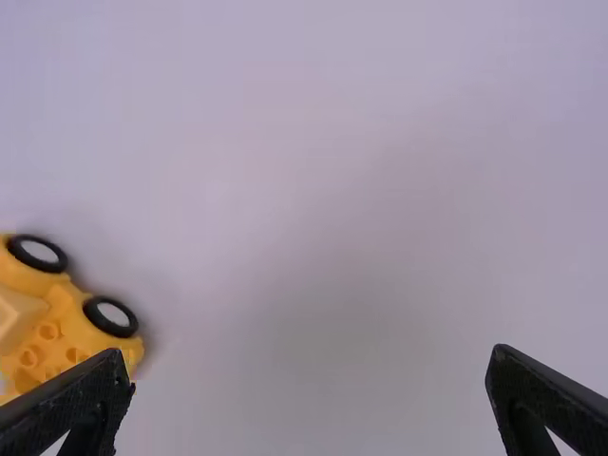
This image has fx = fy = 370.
**Question:** The studs at (48, 330) never gets reached by a sideways scan starting at the image centre if the scan goes which way, right or left?
**Answer:** right

**Question:** Rotate the picture 90 degrees anticlockwise: which edge, top or bottom, is the studs at (48, 330) now closer to?
**Answer:** bottom

**Question:** If the left side of the image is trimmed away right up to the gripper, is the paler yellow block at (14, 324) removed?
**Answer:** yes

